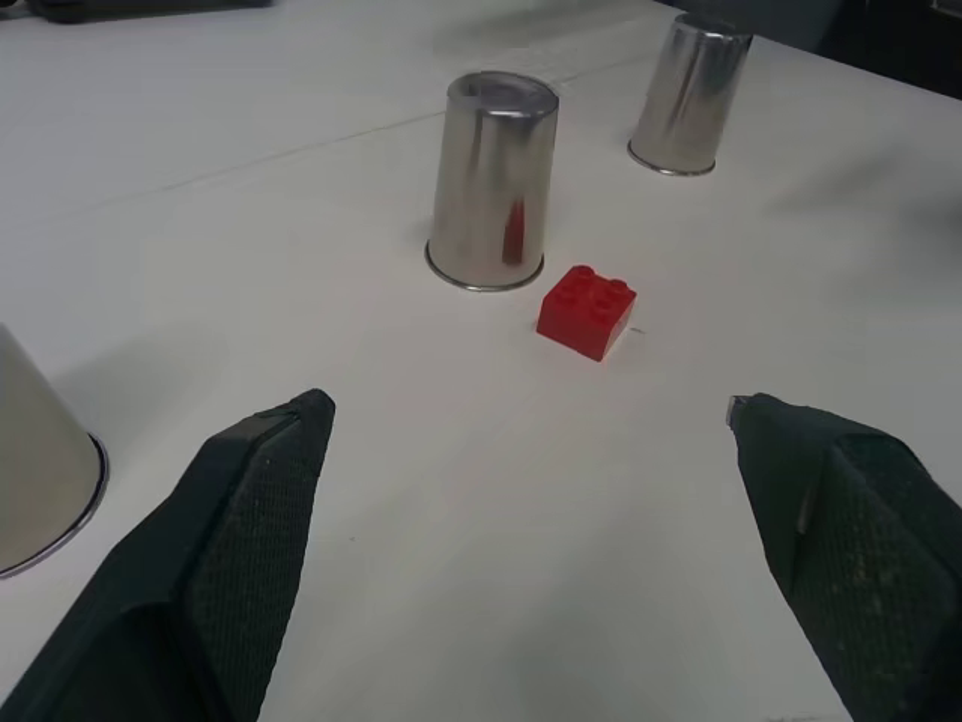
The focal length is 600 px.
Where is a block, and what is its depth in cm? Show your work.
Pixel: (586, 313)
Endpoints: (568, 347), (601, 276)
Apparent span = √((601 - 568)² + (347 - 276)²) = 78 px
Physical span ≈ 3.4 cm
Depth = focal length × physical span / apparent span = 600 × 3.4 / 78 = 26.2 cm
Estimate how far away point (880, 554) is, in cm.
6.4
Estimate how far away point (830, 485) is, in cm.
7.2
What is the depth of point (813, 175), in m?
0.405
